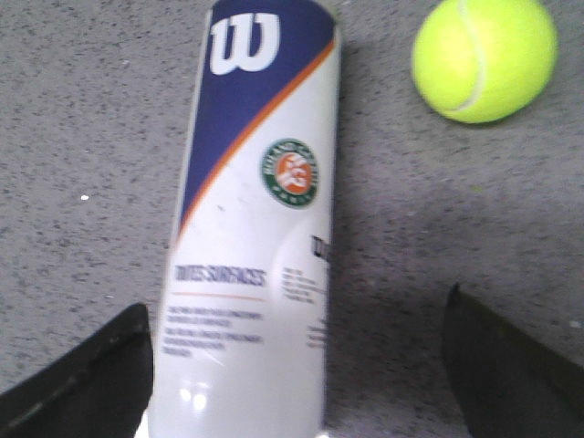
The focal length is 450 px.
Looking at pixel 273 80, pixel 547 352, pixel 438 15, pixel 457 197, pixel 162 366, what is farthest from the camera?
pixel 457 197

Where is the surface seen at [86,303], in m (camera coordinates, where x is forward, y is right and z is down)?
(0.253, -0.113, 0.053)

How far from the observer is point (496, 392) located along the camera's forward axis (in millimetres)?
88

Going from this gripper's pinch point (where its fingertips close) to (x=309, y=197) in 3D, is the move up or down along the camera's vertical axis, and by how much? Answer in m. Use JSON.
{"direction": "up", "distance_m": 0.037}

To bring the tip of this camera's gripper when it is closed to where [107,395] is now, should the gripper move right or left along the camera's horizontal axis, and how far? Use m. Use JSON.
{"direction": "left", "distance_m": 0.038}

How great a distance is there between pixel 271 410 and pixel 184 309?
0.050 meters

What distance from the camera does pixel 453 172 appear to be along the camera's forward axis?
250 mm

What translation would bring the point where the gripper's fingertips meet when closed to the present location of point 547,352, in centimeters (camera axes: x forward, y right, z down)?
(-3.3, 4.5, -0.5)

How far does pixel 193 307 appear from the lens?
173 millimetres

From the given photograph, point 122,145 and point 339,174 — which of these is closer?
point 339,174

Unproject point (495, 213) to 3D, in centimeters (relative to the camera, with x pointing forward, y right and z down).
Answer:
(24.0, 10.9, 0.3)

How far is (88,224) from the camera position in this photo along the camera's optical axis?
26.7 centimetres

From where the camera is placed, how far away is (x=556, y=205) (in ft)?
0.781

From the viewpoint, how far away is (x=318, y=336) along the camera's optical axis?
18.5cm

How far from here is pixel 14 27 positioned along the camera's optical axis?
318mm

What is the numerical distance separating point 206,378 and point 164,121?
6.72 inches

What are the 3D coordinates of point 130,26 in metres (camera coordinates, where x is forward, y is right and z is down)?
(0.306, -0.107, -0.123)

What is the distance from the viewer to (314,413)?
0.599 ft

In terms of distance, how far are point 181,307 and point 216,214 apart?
39 mm

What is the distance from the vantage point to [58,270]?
261 mm

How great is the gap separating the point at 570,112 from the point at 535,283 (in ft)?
0.326

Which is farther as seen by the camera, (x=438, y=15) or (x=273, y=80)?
(x=438, y=15)

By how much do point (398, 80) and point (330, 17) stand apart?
68 mm

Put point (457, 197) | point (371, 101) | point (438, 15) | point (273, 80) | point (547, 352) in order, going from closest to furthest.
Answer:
point (547, 352) < point (273, 80) < point (438, 15) < point (457, 197) < point (371, 101)

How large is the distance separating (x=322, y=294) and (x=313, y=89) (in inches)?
3.60

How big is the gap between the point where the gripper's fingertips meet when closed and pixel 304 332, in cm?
6.4

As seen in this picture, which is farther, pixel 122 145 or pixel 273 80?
pixel 122 145
